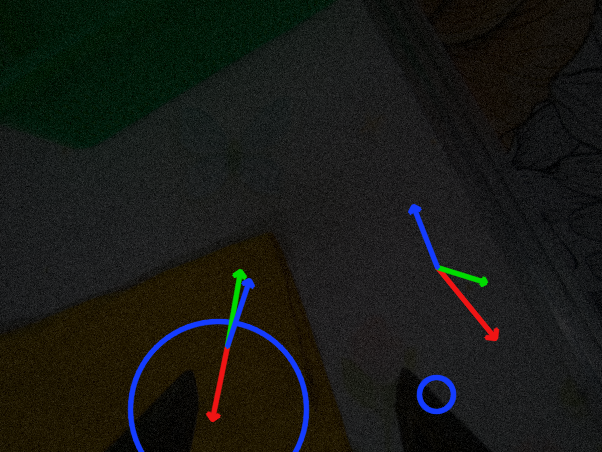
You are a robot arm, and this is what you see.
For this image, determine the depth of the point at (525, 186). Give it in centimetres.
25.7 centimetres
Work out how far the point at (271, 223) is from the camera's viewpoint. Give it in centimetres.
21.4 centimetres
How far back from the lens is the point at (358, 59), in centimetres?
24.0 centimetres
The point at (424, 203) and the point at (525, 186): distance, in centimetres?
13.1 centimetres
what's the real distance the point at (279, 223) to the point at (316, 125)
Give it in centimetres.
8.9 centimetres
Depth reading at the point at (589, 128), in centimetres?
19.7 centimetres
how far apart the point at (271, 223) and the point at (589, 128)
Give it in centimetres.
25.1 centimetres
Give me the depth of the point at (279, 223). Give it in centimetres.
21.4 centimetres
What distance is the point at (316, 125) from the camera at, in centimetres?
22.9 centimetres
